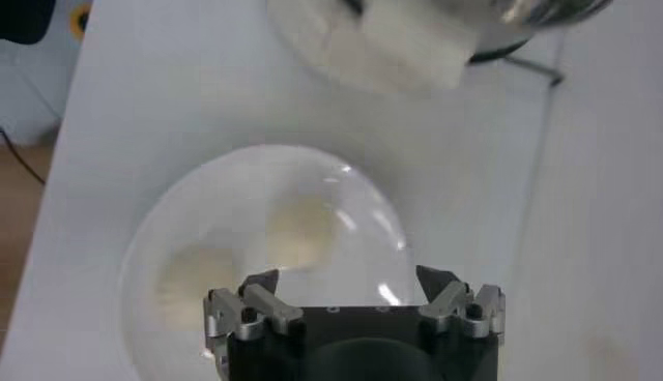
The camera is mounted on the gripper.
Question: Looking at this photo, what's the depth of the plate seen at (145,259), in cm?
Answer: 34.1 centimetres

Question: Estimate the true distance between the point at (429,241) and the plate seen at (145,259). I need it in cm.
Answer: 33.8 centimetres

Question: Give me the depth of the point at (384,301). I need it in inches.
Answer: 17.0 inches

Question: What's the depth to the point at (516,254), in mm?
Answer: 512 millimetres

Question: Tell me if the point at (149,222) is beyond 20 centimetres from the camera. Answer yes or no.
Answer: Yes

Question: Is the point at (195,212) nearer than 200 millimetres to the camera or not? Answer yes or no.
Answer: No

